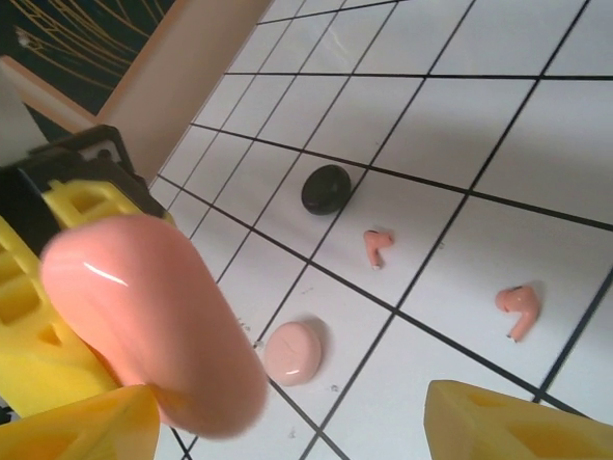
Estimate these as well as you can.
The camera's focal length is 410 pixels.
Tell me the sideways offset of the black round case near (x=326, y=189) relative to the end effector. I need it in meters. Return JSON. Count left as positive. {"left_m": -0.035}
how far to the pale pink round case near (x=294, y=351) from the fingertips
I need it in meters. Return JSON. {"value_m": 0.225}
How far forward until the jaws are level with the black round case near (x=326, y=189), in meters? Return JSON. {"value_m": 0.284}
